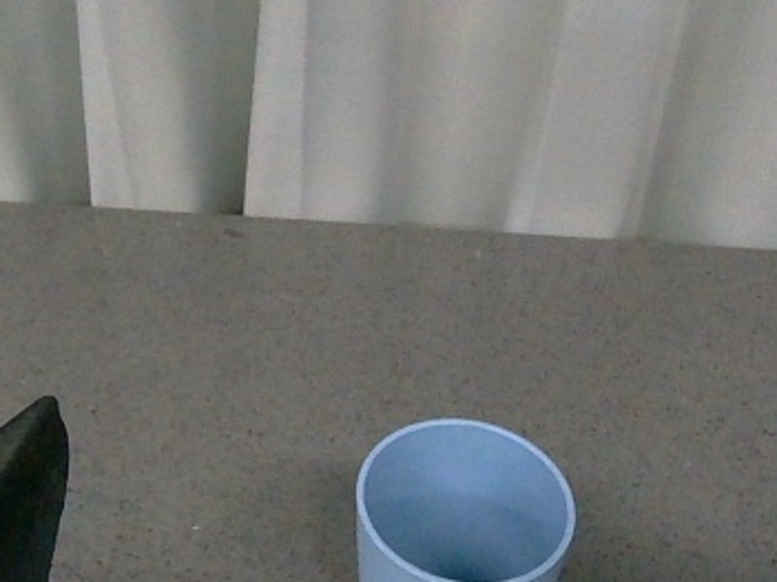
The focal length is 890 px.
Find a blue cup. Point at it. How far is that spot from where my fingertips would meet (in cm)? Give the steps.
Where the fingertips would meet: at (419, 429), depth ≈ 10.2 cm
Blue cup: at (468, 518), depth ≈ 37.6 cm
Ahead = object depth − fingertip depth = 37.6 − 10.2 = 27.4 cm
Right of the fingertips ≈ 4.5 cm
Down from the fingertips ≈ 9.6 cm
Distance = √(ahead² + right² + down²) = √(27.4² + 4.5² + 9.6²) = 29.4 cm
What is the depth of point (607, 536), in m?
0.437
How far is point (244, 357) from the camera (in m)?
0.549
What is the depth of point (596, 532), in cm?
44.0
